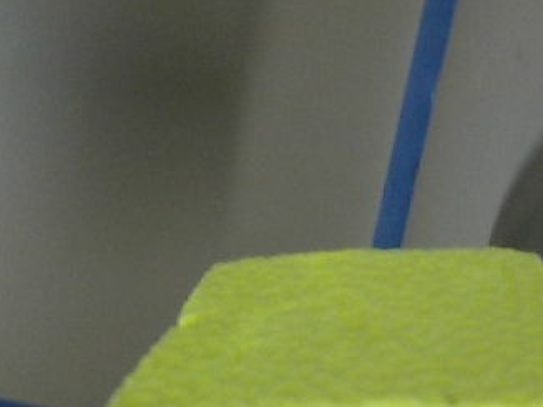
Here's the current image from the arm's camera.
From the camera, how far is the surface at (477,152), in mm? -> 249 millimetres
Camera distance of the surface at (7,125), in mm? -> 269 millimetres
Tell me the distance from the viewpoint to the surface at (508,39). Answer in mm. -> 239 millimetres
